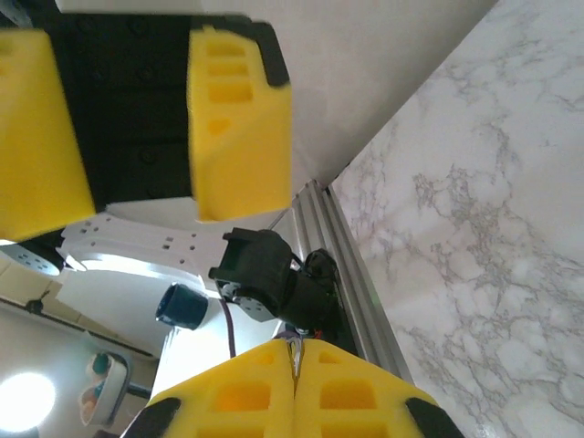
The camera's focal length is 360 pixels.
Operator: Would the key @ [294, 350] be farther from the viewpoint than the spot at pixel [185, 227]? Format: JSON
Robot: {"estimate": false}
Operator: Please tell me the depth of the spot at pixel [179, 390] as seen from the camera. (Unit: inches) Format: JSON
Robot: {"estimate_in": 2.6}
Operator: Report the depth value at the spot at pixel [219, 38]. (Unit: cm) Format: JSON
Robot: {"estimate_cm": 10.8}
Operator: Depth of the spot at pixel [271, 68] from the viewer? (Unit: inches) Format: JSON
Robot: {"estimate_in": 3.9}
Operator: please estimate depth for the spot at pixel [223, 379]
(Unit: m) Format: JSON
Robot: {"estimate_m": 0.071}
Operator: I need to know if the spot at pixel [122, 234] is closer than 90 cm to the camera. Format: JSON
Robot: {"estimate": true}
